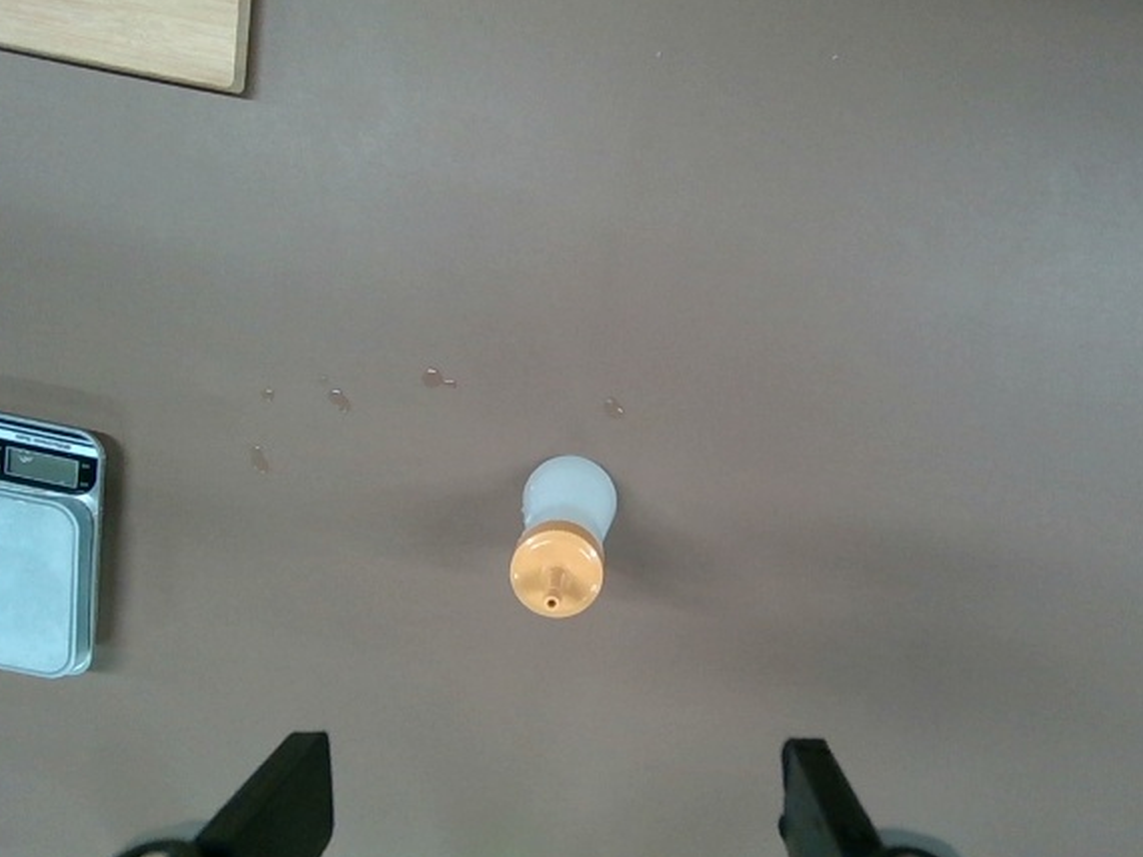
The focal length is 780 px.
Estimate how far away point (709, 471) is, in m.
0.587
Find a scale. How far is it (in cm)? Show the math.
Location: (35, 469)
Edge pixels: (38, 421), (38, 675)
Size in the image = 675 - 421 = 254 px
True size ~ 19.8 cm
Depth = focal length * true size / size in the image = 780 * 19.8 / 254 = 60.8 cm
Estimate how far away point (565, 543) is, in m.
0.434
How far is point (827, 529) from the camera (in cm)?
59.5
